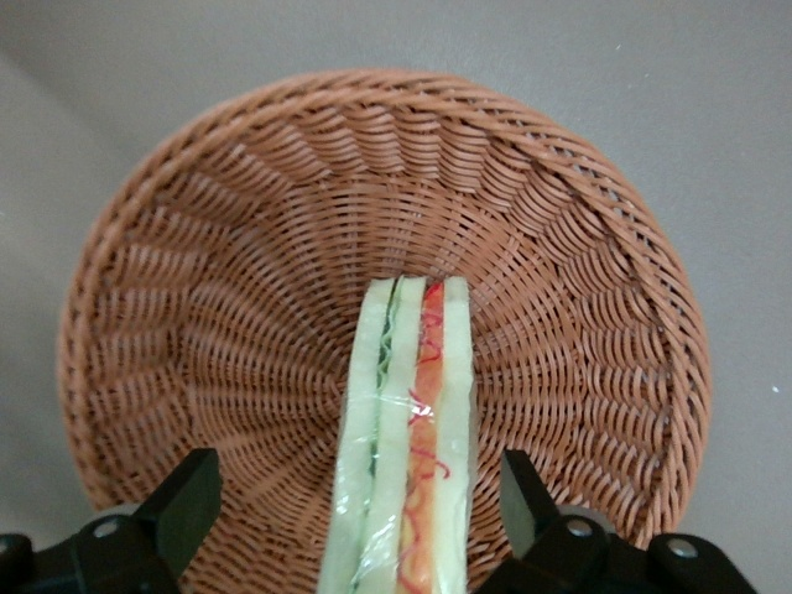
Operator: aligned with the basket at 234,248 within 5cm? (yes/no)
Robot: no
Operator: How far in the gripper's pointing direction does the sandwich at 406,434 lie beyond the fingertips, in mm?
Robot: approximately 21mm
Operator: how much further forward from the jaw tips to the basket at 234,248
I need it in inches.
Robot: approximately 3.9in
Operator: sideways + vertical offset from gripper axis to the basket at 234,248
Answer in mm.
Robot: left 73mm, then up 66mm
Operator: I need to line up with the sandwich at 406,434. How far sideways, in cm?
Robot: right 1.5cm
